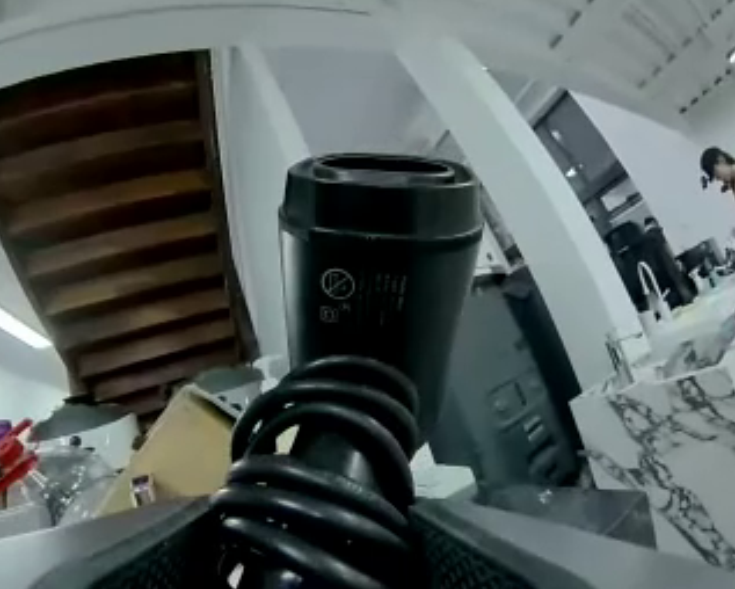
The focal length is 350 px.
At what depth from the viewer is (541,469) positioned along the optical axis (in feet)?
3.62

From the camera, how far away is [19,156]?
47.72 inches

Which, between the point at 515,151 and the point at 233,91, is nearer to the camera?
the point at 515,151

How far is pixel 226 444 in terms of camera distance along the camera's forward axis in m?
0.56

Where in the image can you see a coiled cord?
(321,513)

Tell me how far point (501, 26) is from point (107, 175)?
2.71 meters

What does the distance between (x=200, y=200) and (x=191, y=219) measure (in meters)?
0.13

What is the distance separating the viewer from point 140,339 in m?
2.15

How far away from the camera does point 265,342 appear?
2.43m

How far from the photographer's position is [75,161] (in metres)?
1.34

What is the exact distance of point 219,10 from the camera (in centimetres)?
119.8

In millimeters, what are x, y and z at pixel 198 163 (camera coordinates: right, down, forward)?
(-952, -774, 1812)

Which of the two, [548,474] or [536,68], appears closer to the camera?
[548,474]

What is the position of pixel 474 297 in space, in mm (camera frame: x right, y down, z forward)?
(408, 11, 1331)

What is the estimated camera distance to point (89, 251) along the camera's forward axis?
5.303ft

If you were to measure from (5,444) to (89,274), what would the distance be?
1699 mm

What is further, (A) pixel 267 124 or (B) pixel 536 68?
(B) pixel 536 68

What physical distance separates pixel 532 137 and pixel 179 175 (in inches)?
71.50

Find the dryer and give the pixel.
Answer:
(376, 267)
